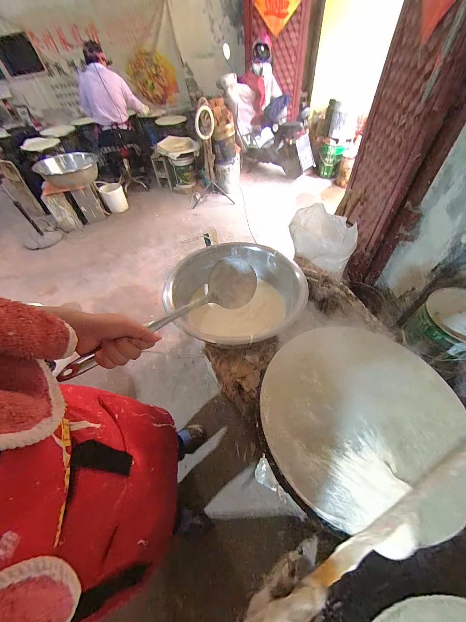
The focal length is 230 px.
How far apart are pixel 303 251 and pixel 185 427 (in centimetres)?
112.0

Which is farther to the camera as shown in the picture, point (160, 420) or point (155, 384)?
point (155, 384)

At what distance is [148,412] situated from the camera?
0.648 meters

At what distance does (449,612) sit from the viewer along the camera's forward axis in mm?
302

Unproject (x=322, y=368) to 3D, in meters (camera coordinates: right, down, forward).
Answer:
(0.195, 0.126, 0.506)

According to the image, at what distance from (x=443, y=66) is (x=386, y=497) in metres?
1.471

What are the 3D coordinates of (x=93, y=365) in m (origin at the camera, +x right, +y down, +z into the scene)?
(-0.199, 0.078, 0.330)

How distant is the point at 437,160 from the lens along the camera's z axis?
3.663 feet

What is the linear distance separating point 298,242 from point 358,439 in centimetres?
102.1

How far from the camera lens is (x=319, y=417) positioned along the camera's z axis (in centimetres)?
44.7

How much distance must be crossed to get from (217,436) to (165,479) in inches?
24.72

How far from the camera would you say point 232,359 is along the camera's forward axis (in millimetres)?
806

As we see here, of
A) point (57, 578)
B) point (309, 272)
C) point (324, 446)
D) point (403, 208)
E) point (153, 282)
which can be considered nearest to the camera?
point (57, 578)

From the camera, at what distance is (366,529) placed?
13.76 inches

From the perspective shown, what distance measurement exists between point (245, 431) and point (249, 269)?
3.515 feet

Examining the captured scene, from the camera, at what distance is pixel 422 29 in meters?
1.156

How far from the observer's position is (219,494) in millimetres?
1087

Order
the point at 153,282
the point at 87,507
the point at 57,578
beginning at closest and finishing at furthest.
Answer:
1. the point at 57,578
2. the point at 87,507
3. the point at 153,282

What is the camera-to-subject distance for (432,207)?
120.0 centimetres

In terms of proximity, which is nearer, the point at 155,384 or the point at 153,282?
the point at 155,384

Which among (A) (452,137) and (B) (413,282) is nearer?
(A) (452,137)

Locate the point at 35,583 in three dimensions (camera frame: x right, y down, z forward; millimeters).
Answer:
(-147, 202, 172)

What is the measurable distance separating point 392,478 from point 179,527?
3.410 feet
